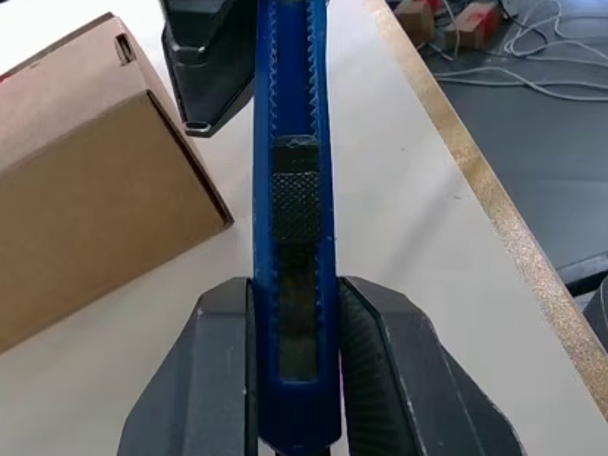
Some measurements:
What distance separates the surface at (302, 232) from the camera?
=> Roughly 98 mm from the viewpoint.
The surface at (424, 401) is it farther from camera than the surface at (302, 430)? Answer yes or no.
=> No
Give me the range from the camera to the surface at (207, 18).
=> Depth: 123 mm.
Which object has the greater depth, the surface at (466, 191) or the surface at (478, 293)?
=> The surface at (466, 191) is more distant.
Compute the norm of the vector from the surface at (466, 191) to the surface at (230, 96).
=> Around 84 mm, point to point.
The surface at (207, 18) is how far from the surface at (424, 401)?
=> Approximately 93 mm.
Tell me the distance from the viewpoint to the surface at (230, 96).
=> The surface at (230, 96) sits about 141 mm away.
